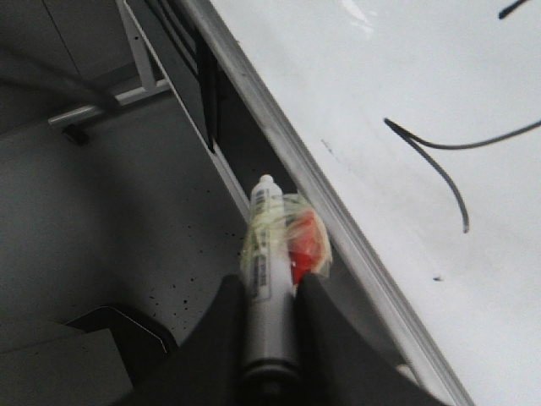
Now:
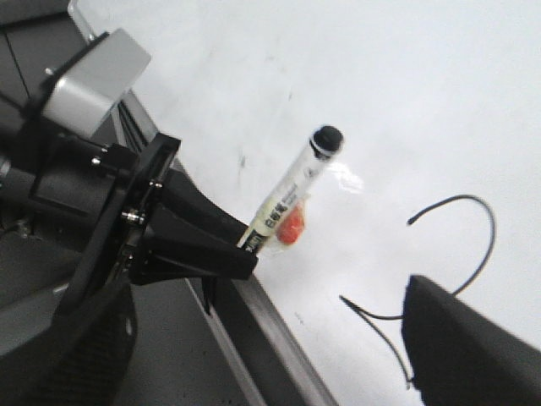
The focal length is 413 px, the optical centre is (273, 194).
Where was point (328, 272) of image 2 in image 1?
[372, 89]
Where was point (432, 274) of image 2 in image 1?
[524, 90]
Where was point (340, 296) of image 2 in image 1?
[384, 119]
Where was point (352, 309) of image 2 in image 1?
[400, 136]
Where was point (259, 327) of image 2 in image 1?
[277, 155]
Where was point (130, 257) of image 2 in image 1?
moved
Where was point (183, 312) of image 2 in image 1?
[186, 152]
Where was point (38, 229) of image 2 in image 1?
moved
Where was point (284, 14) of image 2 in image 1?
out of view
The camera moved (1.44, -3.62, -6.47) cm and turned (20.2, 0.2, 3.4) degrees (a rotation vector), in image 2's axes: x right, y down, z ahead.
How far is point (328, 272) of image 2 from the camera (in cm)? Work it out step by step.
In image 1: (372, 89)
Lens distortion: small
Corrected for the turn = (372, 89) rotated by (-20.2, -0.2, -3.4) degrees = (366, 231)
Disparity in y = 231 − 272 = -41 px
Pixels from centre = 231 − 194 = 37 px
Depth = (focal length × move down − pixels from centre × move ahead) / disparity = (413 × (-3.62) − 37 × (-6.47)) / (-41) = (-1495.06 − (-239.39)) / (-41) = -1255.67 / (-41) = 30.6 cm
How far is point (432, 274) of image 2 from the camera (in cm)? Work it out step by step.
In image 1: (524, 90)
Lens distortion: small
Corrected for the turn = (524, 90) rotated by (-20.2, -0.2, -3.4) degrees = (512, 224)
Disparity in x = 512 − 432 = 80 px
Pixels from centre = 512 − 273 = 239 px
Depth = (focal length × move right − pixels from centre × move ahead) / disparity = (413 × 1.44 − 239 × (-6.47)) / 80 = (594.72 − (-1546.33)) / 80 = 2141.05 / 80 = 26.8 cm
